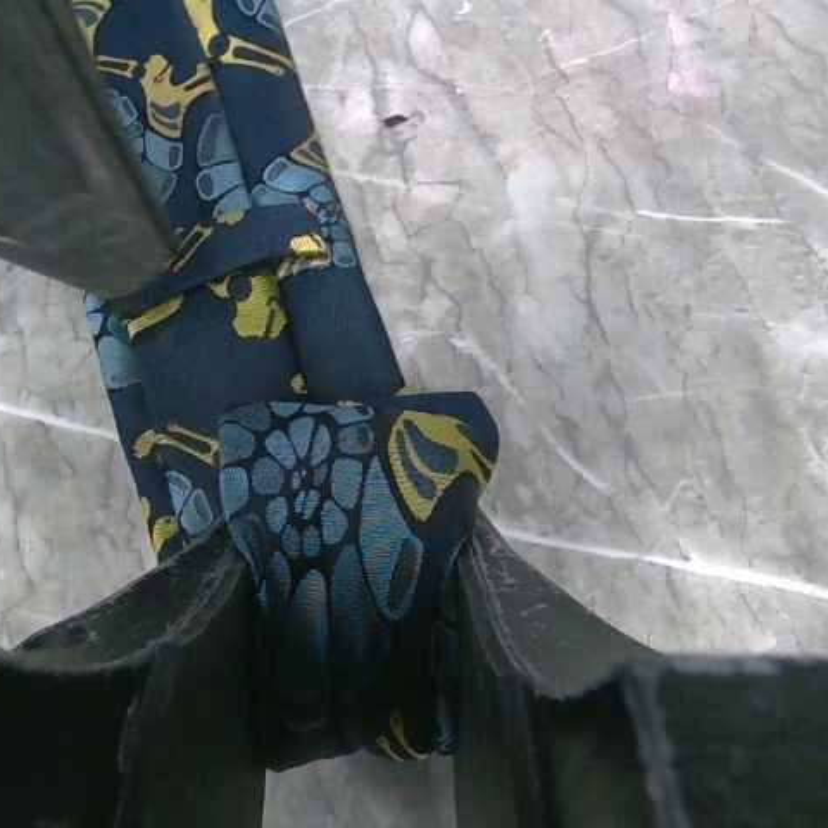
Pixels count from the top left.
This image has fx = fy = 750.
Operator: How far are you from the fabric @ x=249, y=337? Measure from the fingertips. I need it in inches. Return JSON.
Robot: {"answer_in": 1.8}
